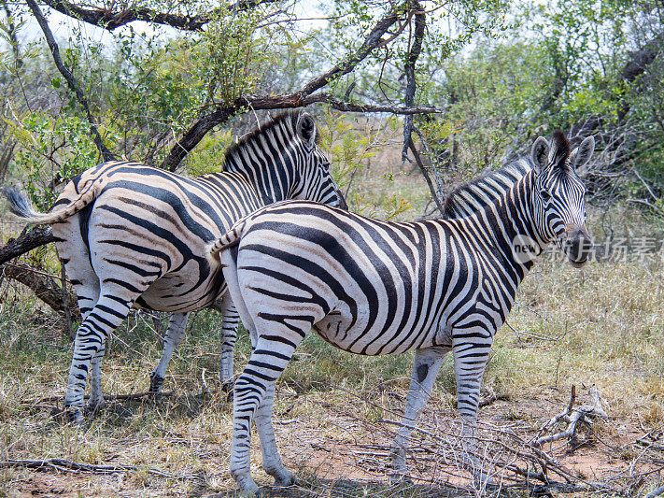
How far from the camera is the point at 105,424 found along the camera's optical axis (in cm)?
957

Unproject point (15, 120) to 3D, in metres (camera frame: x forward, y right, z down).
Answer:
(12.72, -3.33, -1.35)

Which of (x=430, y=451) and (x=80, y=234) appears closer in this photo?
(x=430, y=451)

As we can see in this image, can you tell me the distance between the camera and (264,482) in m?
8.04

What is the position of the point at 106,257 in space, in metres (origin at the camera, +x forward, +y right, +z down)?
(8.99, -1.68, 0.06)

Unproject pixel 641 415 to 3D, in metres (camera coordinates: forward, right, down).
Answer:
(10.84, 2.79, 1.50)

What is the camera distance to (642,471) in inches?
345

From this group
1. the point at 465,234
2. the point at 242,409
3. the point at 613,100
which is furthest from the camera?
the point at 613,100

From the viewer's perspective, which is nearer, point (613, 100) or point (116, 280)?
point (116, 280)

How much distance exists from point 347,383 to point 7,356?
10.6 feet

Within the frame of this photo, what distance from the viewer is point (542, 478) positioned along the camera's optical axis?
8.04 m

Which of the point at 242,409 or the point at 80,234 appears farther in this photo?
the point at 80,234

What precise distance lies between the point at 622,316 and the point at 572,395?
5.40 metres

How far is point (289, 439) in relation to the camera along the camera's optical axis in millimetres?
9543

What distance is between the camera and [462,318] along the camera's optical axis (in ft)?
26.8

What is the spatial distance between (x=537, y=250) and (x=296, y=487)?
264 cm

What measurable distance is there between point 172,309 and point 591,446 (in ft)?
12.4

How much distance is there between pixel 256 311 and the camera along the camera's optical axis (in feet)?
23.7

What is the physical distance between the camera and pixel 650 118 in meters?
21.5

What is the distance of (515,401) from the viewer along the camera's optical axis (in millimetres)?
11809

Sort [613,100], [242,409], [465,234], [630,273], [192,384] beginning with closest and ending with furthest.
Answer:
[242,409] < [465,234] < [192,384] < [630,273] < [613,100]

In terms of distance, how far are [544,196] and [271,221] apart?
2410mm

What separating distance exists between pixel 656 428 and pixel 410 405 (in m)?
2.51
